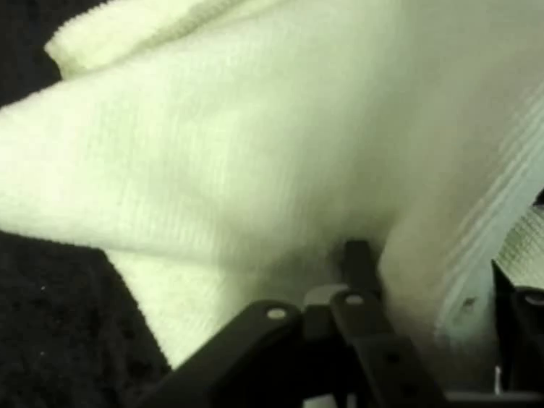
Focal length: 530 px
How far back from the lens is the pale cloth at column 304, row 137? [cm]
15 cm
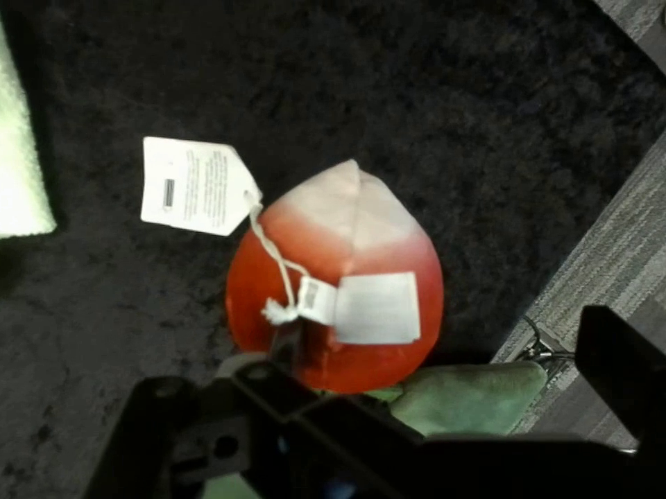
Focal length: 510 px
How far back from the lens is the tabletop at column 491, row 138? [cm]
22 cm
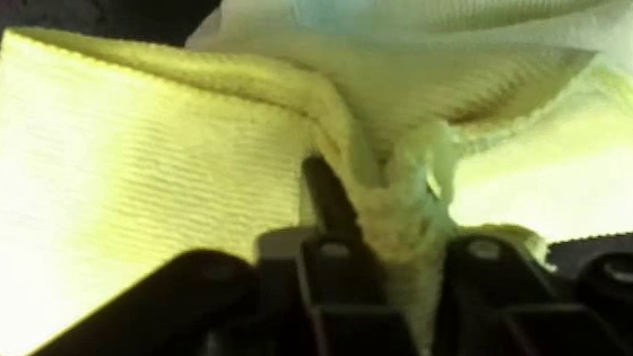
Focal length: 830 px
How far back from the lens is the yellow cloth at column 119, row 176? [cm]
18 cm
